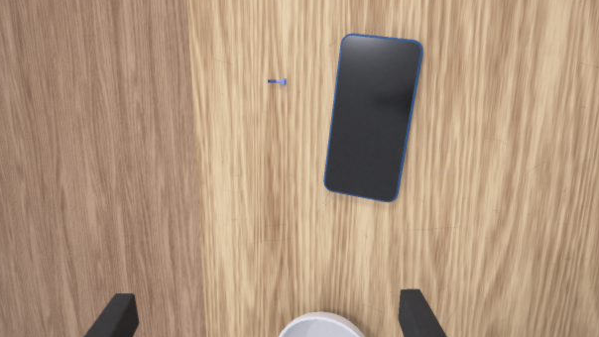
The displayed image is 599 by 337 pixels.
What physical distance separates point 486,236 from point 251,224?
234mm

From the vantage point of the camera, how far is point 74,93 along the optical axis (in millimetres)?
1304

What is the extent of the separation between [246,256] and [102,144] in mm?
974

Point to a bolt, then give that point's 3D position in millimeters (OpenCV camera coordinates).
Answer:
(279, 81), at (-19, -83, 441)

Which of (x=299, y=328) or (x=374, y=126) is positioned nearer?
(x=374, y=126)

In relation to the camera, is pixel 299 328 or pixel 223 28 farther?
pixel 299 328

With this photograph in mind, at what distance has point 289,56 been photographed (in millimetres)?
438

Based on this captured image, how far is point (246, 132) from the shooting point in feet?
1.540

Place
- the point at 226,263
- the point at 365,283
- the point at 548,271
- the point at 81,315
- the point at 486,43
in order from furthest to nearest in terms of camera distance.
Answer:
the point at 81,315 → the point at 226,263 → the point at 365,283 → the point at 548,271 → the point at 486,43

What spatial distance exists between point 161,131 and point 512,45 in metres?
1.033

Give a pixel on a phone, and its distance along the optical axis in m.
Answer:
(372, 115), 0.421 m

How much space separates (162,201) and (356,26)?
102.5cm

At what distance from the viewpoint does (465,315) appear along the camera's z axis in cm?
45.2

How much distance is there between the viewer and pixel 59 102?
4.353ft

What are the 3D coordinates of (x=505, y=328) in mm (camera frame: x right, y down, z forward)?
(197, 153, 444)

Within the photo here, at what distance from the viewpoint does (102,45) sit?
4.068 feet

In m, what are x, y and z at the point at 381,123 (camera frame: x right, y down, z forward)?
(0.074, -0.041, 0.420)

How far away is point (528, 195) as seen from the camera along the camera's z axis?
408mm

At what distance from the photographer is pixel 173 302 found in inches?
54.76
